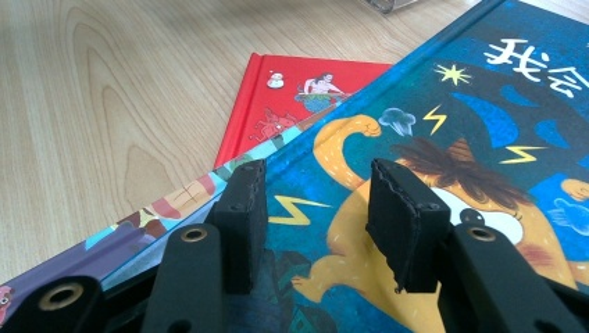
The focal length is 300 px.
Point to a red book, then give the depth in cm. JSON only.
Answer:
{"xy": [292, 104], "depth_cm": 16.8}

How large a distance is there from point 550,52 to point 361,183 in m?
0.141

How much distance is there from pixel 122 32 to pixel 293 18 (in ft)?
0.433

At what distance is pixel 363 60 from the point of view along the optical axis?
0.681 ft

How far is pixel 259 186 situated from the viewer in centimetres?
8.3

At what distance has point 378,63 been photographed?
18.8 centimetres

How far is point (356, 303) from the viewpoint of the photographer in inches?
3.67

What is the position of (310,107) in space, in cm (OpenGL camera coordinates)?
(0.9, 3.2, -16.7)

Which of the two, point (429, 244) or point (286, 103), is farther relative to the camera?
point (286, 103)

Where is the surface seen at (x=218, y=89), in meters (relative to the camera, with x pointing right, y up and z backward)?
(-0.048, 0.049, -0.192)

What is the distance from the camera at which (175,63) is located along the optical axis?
8.19 inches

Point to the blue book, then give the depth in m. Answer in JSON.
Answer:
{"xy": [432, 139], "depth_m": 0.130}

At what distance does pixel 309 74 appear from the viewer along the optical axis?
183 mm

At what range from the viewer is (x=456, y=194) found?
0.375ft

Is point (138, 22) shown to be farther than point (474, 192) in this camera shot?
Yes

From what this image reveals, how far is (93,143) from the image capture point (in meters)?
0.168

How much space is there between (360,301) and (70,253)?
10.6 cm

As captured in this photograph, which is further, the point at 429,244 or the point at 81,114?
the point at 81,114

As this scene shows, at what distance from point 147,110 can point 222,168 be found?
8.4 cm
